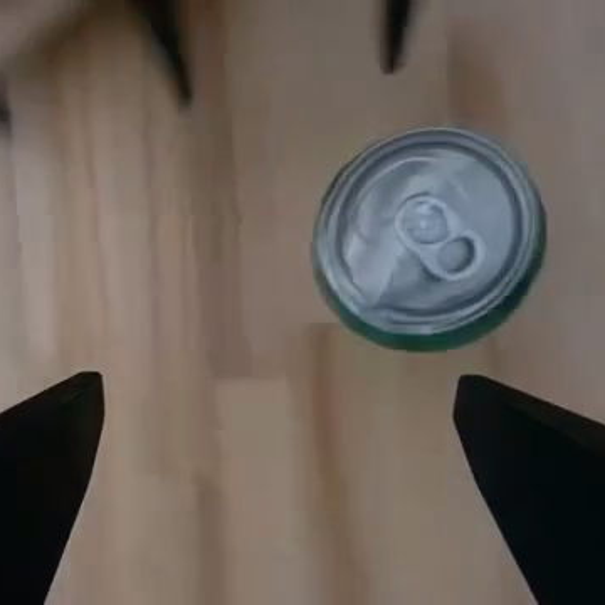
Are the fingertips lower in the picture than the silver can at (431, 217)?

yes

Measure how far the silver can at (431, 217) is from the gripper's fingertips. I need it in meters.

0.063 m

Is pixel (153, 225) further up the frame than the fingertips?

yes

